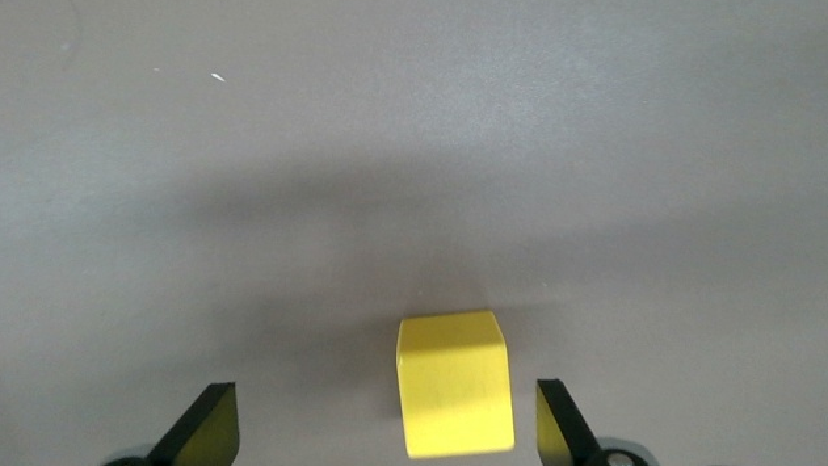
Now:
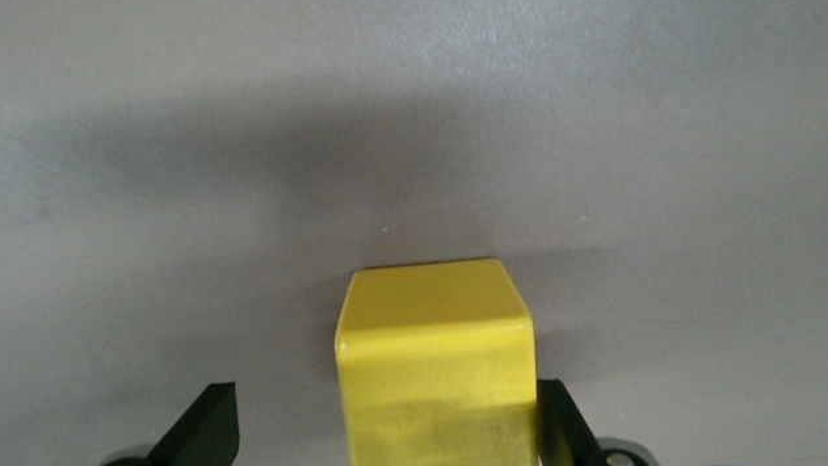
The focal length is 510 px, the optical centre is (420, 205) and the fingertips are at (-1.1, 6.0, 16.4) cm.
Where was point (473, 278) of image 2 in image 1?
[474, 321]
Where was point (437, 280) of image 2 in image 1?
[453, 323]
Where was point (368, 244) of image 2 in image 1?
[410, 301]
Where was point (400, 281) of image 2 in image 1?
[431, 324]
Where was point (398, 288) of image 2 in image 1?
[429, 328]
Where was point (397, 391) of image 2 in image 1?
[431, 388]
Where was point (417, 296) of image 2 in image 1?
[441, 333]
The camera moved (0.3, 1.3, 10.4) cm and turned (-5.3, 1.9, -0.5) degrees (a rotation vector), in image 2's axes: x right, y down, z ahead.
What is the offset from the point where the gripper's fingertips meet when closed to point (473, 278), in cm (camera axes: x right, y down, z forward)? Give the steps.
In image 1: (474, 321)
Lens distortion: small, but the point shifts too little to triangulate reliably
Depth ≈ 15.4 cm
Right of the camera = (x − centre x) × depth ÷ focal length = (473 − 420) × 15.4 ÷ 510 = 1.6 cm
Down from the camera = (y − centre y) × depth ÷ focal length = (278 − 205) × 15.4 ÷ 510 = 2.2 cm
Offset = (right, down, depth) − fingertips = (1.6, 2.2, 15.4) − (-1.1, 6.0, 16.4) = (2.7, -3.8, -1.0) cm
Between the fingers? no
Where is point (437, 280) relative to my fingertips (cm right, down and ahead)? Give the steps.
In image 1: (453, 323)
Lens distortion: small
With the camera's turn undone = (453, 323) rotated by (5.3, -1.9, 0.5) degrees = (435, 274)
Shift in y = 274 − 280 = -6 px, too small to triangulate
Depth ≈ 15.7 cm
Right of the camera = (x − centre x) × depth ÷ focal length = (437 − 420) × 15.7 ÷ 510 = 0.5 cm
Down from the camera = (y − centre y) × depth ÷ focal length = (280 − 205) × 15.7 ÷ 510 = 2.3 cm
Offset = (right, down, depth) − fingertips = (0.5, 2.3, 15.7) − (-1.1, 6.0, 16.4) = (1.6, -3.7, -0.7) cm
Between the fingers? no
